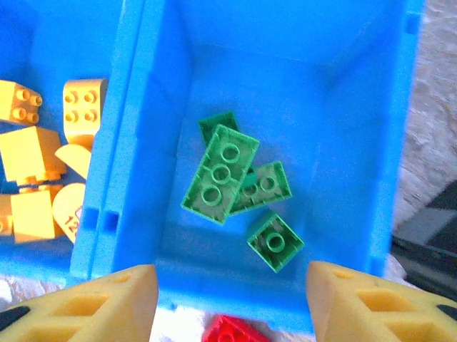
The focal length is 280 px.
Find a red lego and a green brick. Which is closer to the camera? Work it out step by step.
Red lego: pixel (224, 329), depth ≈ 23.3 cm
Green brick: pixel (210, 197), depth ≈ 19.3 cm
Comparison: 19.3 < 23.3
Closer to the camera: green brick
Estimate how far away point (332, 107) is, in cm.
24.1
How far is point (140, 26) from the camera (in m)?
0.148
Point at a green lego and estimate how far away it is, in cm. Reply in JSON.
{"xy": [270, 236], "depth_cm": 21.2}
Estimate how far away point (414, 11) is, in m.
0.154
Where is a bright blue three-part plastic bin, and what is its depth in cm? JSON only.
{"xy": [311, 75], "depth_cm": 25.9}
